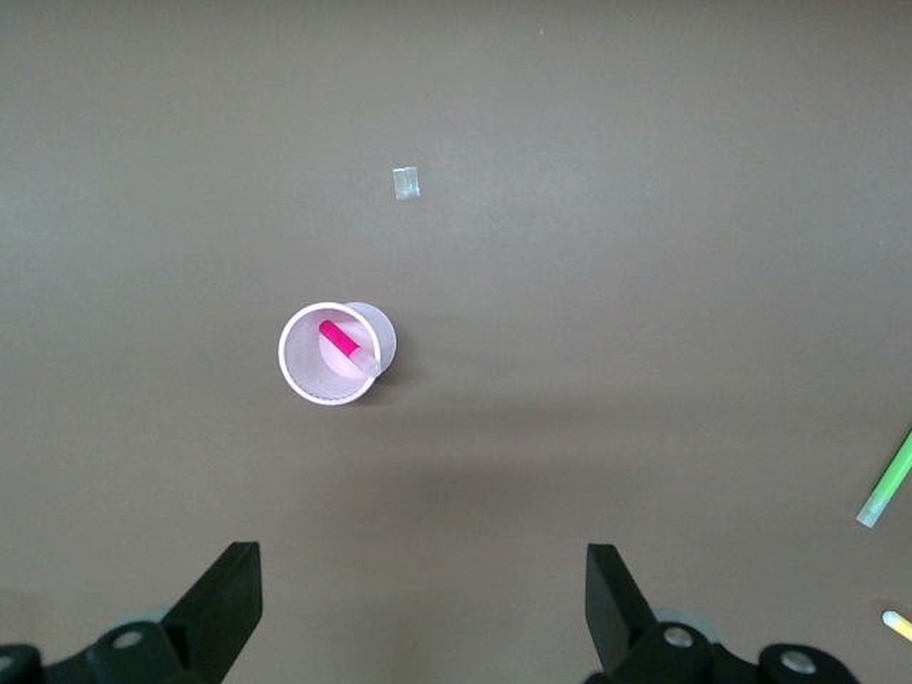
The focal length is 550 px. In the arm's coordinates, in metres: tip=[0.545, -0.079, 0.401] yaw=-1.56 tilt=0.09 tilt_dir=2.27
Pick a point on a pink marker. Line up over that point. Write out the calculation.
Pink marker: pixel (362, 359)
Where the gripper would land: (477, 351)
Error right in the picture ≈ -0.094 m
Error up in the picture ≈ 0.009 m
Picture right, in the arm's axes = (cos(yaw), sin(yaw)) = (cos(-1.56), sin(-1.56)) = (0.011, -1.000)
Picture up, in the arm's axes = (-sin(yaw), cos(yaw)) = (1.000, 0.011)
Move = error right · picture right + error up · picture up = -0.094 · (0.011, -1.000) + 0.009 · (1.000, 0.011) = (0.008, 0.094) m
Goal = tip + move = (0.545, -0.079) + (0.008, 0.094) = (0.553, 0.015) m
Length of the move = √(0.008² + 0.094²) = 0.094 m
Lined up before moving (within 0.02 m)? 0.094 ≥ 0.02, so no
